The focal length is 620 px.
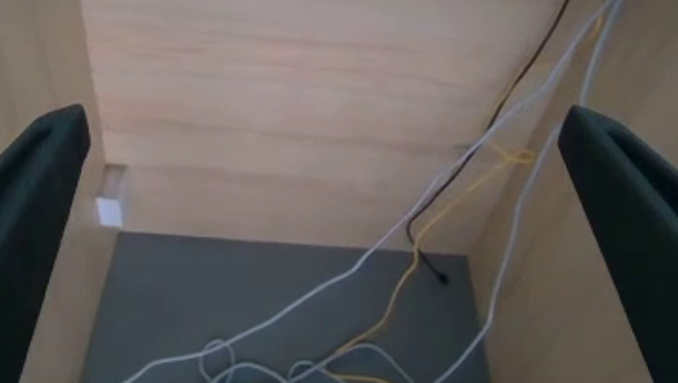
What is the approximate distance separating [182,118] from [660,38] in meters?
0.69

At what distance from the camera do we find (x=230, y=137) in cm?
107.3

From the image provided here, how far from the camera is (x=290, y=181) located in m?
1.16

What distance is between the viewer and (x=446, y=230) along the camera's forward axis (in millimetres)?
1296

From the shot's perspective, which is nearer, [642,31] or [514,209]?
[642,31]

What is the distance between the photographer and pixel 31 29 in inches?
27.03

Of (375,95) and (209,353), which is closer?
(375,95)

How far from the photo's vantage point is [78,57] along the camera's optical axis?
0.87 m

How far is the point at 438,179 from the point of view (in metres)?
1.18

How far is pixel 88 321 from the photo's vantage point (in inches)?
43.50

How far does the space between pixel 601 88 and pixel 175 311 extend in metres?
0.82

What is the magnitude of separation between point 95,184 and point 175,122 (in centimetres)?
17.2

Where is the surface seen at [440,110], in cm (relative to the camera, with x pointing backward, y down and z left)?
(-104.8, -13.1, -16.5)

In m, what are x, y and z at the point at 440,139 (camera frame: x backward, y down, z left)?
(-1.096, -0.088, -0.172)

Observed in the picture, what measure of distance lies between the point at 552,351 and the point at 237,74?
0.64m

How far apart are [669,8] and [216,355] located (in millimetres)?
886

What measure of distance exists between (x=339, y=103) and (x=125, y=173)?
0.41 meters

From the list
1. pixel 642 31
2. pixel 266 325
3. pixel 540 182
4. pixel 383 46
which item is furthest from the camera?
pixel 266 325

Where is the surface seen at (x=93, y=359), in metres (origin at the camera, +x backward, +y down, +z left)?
(-1.117, 0.299, 0.435)

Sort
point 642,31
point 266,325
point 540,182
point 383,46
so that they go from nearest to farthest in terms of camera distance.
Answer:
1. point 642,31
2. point 383,46
3. point 540,182
4. point 266,325

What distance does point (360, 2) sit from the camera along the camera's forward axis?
2.895ft

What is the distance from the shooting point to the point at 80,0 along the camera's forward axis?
0.85 metres

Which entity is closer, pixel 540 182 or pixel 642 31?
pixel 642 31
